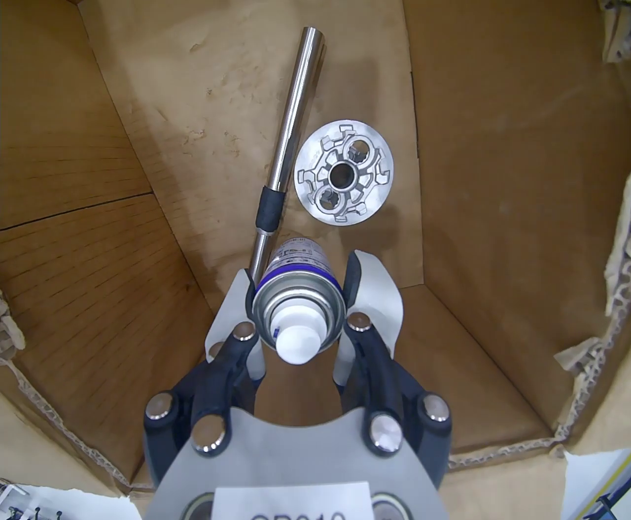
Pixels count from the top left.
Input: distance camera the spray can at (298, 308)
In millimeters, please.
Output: 90 mm.
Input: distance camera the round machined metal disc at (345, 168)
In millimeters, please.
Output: 138 mm.
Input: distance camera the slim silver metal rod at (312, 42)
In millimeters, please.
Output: 148 mm.
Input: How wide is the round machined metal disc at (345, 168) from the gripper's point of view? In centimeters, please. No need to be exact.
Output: 6 cm.
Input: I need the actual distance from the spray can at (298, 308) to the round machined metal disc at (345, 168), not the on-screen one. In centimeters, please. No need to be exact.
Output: 9 cm.
